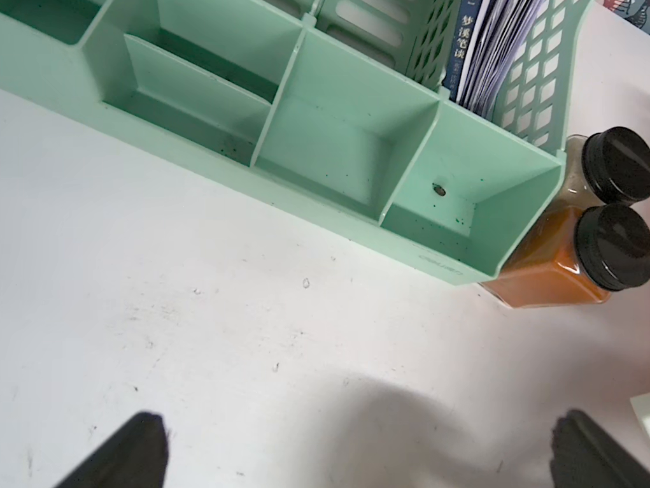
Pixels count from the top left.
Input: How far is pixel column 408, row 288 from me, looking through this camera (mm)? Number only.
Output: 293
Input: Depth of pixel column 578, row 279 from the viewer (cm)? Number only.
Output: 22.8
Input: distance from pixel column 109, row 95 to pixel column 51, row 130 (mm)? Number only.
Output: 54
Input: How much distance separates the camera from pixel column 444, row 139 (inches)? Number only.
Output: 9.9
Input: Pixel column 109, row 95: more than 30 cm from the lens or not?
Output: No.
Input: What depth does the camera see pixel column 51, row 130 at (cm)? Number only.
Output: 25.4
